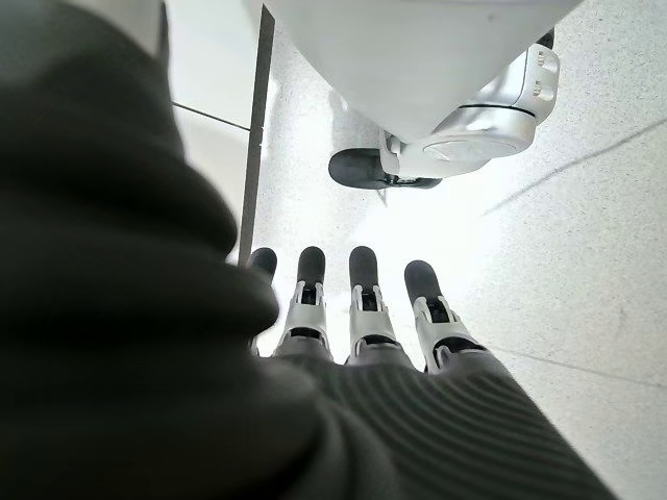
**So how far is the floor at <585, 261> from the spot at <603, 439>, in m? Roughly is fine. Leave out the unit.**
0.32

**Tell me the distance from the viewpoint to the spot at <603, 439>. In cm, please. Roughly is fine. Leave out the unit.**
52

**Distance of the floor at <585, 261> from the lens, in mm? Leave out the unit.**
486

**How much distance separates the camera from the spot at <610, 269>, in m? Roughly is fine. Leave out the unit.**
0.48

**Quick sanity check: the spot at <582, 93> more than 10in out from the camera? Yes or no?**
yes

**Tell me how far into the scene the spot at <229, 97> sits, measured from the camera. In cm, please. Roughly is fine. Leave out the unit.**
42

